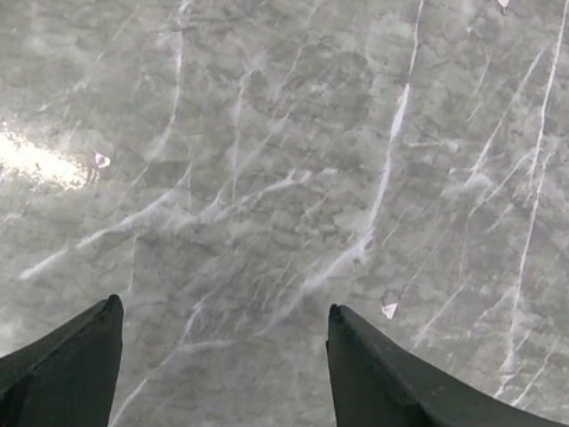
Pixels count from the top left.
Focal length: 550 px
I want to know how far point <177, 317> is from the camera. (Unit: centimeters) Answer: 27.1cm
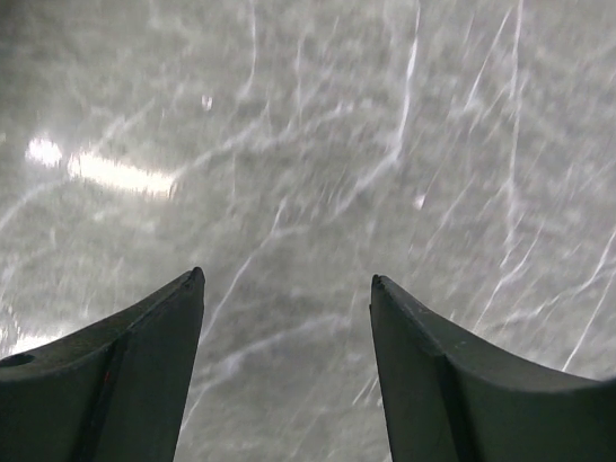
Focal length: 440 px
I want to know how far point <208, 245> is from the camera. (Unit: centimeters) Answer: 30.1cm
